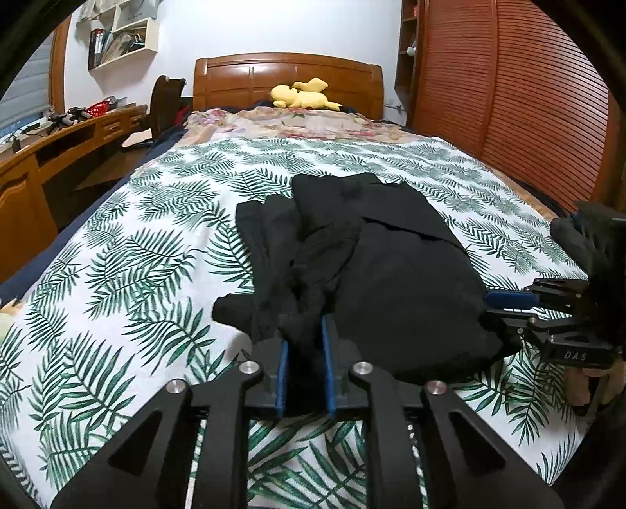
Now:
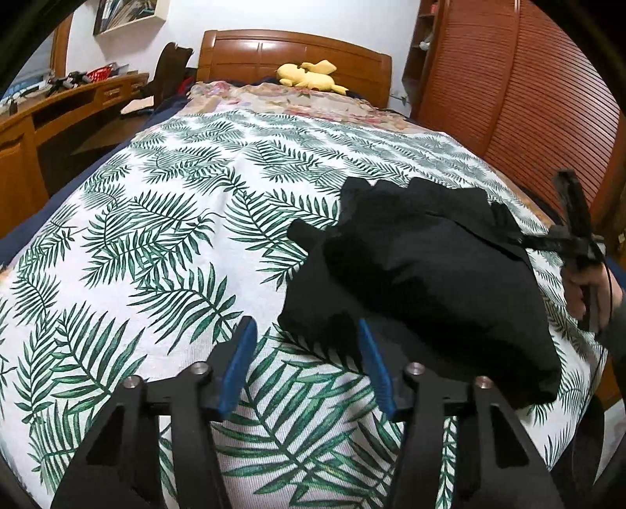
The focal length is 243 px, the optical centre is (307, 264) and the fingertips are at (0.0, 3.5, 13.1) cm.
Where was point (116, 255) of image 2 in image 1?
[114, 290]
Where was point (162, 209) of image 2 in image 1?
[154, 246]
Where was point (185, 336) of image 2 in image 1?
[163, 361]
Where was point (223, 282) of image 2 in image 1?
[199, 314]
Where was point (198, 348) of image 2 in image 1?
[172, 371]
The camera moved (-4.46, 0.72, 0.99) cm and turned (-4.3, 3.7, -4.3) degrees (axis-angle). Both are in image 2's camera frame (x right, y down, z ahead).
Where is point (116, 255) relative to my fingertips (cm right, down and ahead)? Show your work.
Same point in image 1: (114, 290)
Lens distortion: too large to triangulate
Depth ≈ 18.5 cm
Right of the camera ≈ -18.9 cm
Down from the camera ≈ -0.9 cm
Offset = (right, down, depth) - fingertips = (-18.9, -0.9, 18.5) - (0.0, 3.5, 13.1) = (-18.9, -4.4, 5.4) cm
Would closing now pinch that exact spot? no
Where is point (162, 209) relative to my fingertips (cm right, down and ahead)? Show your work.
Same point in image 1: (154, 246)
Lens distortion: too large to triangulate
Depth ≈ 25.1 cm
Right of the camera ≈ -17.6 cm
Down from the camera ≈ -6.7 cm
Offset = (right, down, depth) - fingertips = (-17.6, -6.7, 25.1) - (0.0, 3.5, 13.1) = (-17.6, -10.2, 12.0) cm
Would closing now pinch that exact spot? no
